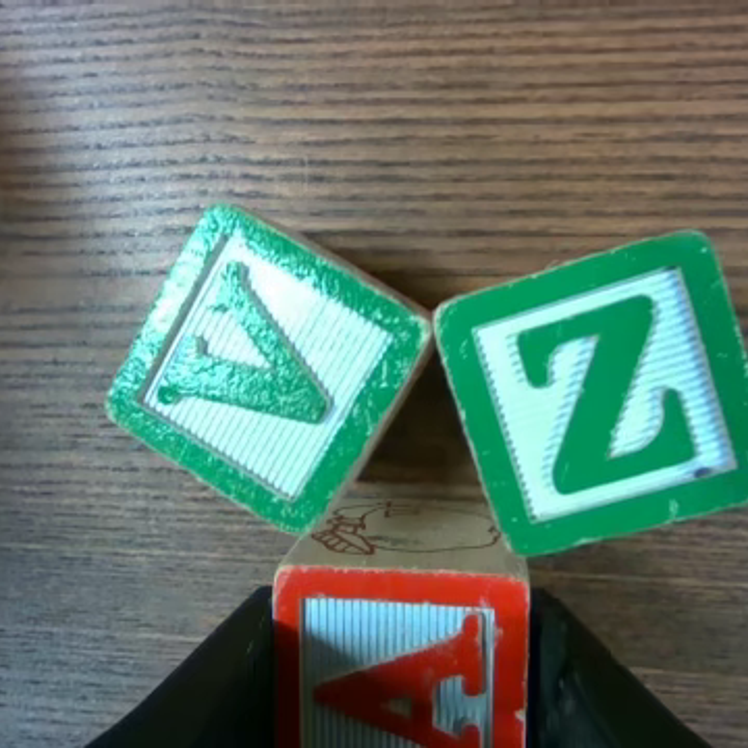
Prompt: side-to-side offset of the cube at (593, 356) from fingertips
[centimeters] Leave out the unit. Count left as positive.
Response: -2.1

